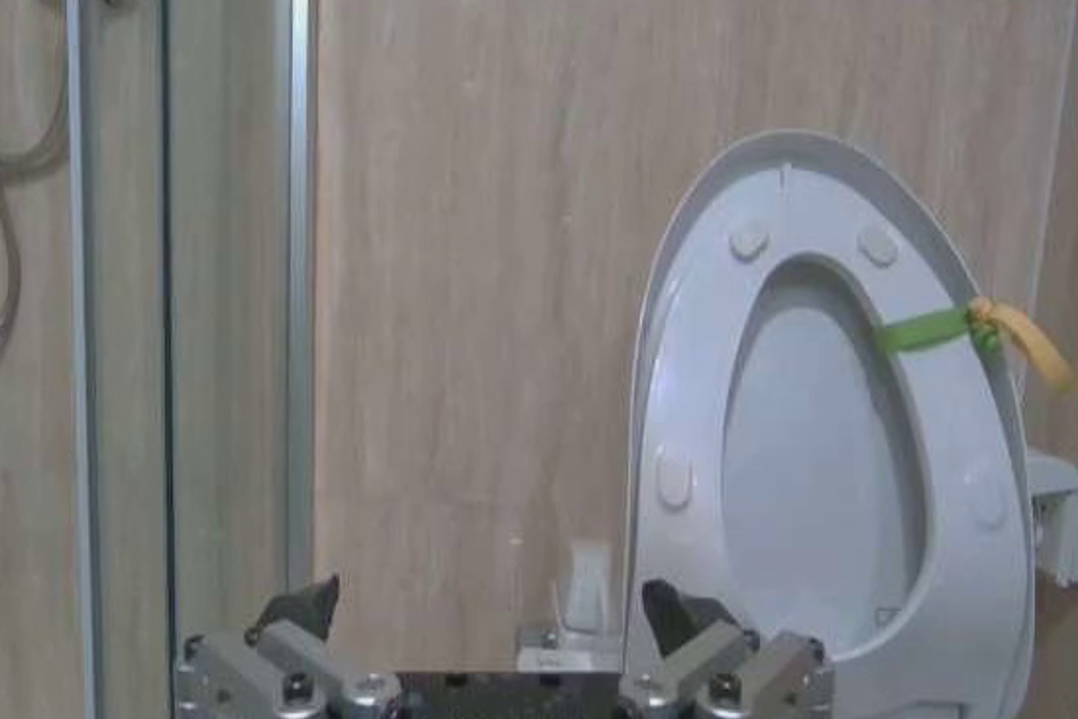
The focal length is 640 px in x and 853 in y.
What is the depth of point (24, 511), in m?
0.99
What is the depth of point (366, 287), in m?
0.96
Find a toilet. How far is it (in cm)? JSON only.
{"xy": [825, 484], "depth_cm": 67.8}
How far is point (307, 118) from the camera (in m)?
0.91
